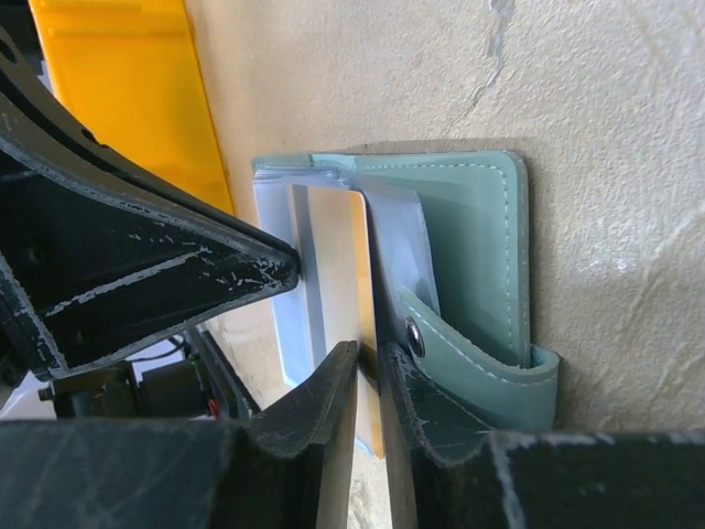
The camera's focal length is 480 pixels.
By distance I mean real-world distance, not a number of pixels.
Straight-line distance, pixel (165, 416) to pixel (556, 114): 0.480 m.
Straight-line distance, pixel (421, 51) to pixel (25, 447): 0.109 m.
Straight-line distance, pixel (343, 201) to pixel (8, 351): 0.109 m.
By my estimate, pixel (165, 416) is 0.473 m from the camera.
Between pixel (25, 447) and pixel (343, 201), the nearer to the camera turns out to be pixel (25, 447).
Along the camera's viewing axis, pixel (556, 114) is 0.084 m out.
